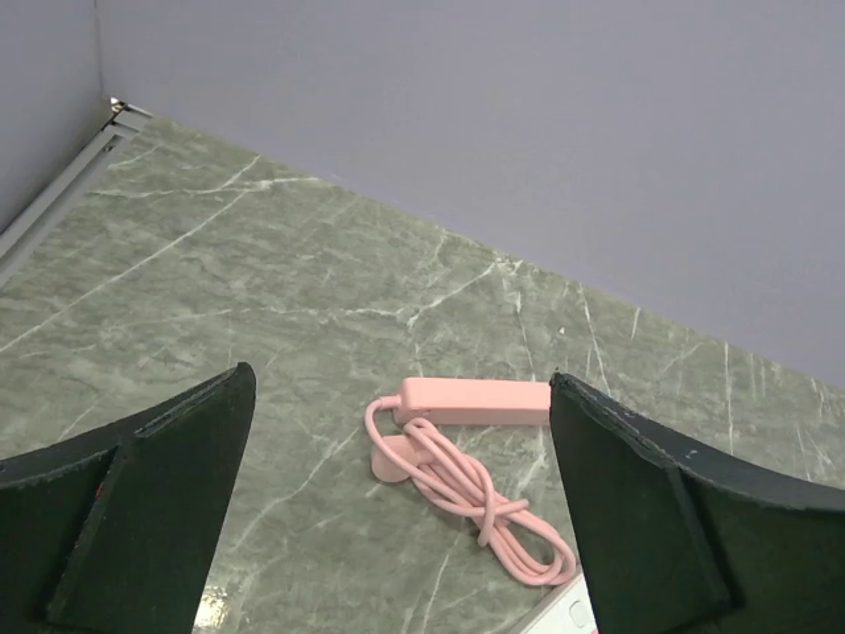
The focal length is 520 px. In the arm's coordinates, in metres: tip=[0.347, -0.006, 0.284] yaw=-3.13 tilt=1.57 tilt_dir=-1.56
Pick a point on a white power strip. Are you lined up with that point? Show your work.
White power strip: at (564, 610)
Spot straight below the gripper: (257, 584)
Gap right in the image ~ 0.220 m
Gap up in the image ~ -0.003 m
Image right, in the arm's axes = (cos(yaw), sin(yaw)) = (cos(-3.13), sin(-3.13)) = (-1.000, -0.012)
Image up, in the arm's axes = (-sin(yaw), cos(yaw)) = (0.012, -1.000)
Move = gap right * image right + gap up * image up = 0.220 * (-1.000, -0.012) + (-0.003) * (0.012, -1.000) = (-0.220, 0.000) m
Target = tip + move = (0.347, -0.006) + (-0.220, 0.000) = (0.127, -0.006) m
Length of the move = sqrt((-0.220)**2 + 0.000**2) = 0.220 m
Lined up (within 0.02 m)? 0.220 >= 0.02, so no
